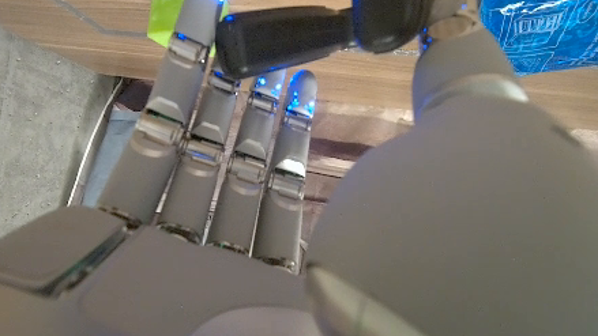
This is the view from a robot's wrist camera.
**Question:** From the camera, how far is the gel bag at (583, 15)?
**Answer:** It's about 9.8 inches away.

**Question:** What's the depth to the spot at (41, 87)?
**Answer:** 21.9 inches or so.

**Question:** From the camera, how far is the spot at (123, 49)?
**Answer:** I'd say 19.4 inches.

**Question:** I want to know how far the spot at (15, 33) is from the camera.
**Answer:** Roughly 18.6 inches.

**Question:** Taking the spot at (534, 27) as the closer one, how much farther is the spot at (82, 117)?
**Answer:** The spot at (82, 117) is 16.2 inches farther back.

**Question:** Give the depth of the spot at (108, 159) relative to the camera.
**Answer:** Roughly 25.0 inches from the viewpoint.

